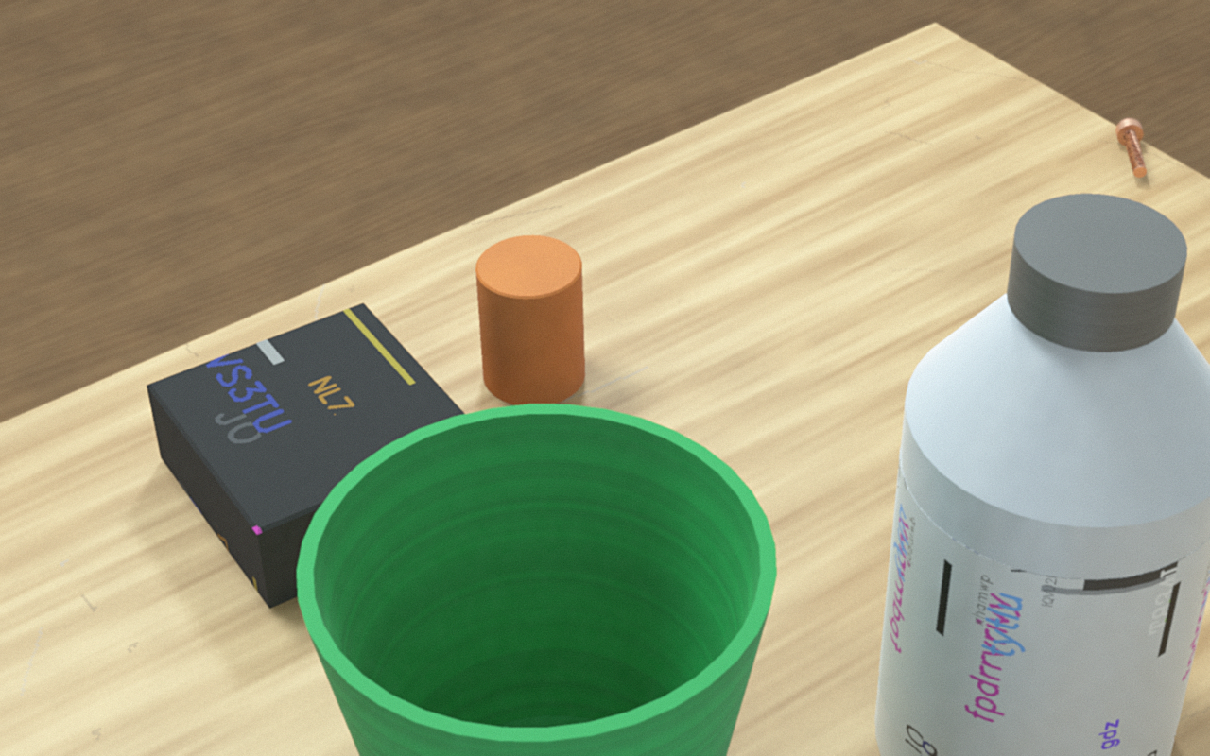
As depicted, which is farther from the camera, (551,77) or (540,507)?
(551,77)

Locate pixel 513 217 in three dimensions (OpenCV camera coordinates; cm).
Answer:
(-2.6, -4.6, 60.7)

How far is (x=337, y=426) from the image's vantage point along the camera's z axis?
49.8 centimetres

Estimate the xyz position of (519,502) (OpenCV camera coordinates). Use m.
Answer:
(-0.017, 0.025, 0.428)

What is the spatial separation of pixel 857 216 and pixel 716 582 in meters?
0.216

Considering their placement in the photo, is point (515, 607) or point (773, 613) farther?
point (773, 613)

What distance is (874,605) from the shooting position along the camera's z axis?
1.591 ft

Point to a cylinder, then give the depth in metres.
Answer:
(531,319), 0.523 metres

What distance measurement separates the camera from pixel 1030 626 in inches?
15.40

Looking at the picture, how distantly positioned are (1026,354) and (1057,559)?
3.7 cm

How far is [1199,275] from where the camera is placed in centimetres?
58.0

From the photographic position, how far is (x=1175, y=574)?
38.7cm

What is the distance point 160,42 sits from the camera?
2498 millimetres

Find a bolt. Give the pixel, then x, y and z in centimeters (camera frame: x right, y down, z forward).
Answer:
(1132, 141), at (15.5, -7.0, 62.2)

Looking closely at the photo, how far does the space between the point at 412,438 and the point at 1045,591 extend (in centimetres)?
12.4

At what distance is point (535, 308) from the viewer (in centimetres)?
52.1

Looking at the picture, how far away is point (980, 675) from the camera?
1.328ft

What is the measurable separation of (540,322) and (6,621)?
145 mm

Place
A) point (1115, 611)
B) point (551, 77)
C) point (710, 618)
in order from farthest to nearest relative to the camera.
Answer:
point (551, 77) → point (710, 618) → point (1115, 611)
